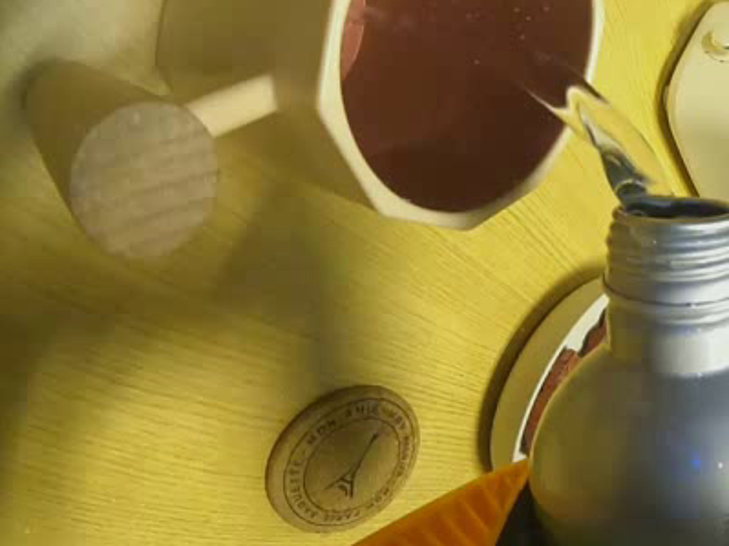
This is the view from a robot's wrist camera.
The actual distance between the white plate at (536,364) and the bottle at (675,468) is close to 250 mm.
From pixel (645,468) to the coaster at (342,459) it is 211 mm.
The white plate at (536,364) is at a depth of 333 mm.
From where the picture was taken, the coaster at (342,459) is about 283 mm away.
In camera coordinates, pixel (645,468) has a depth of 91 mm.
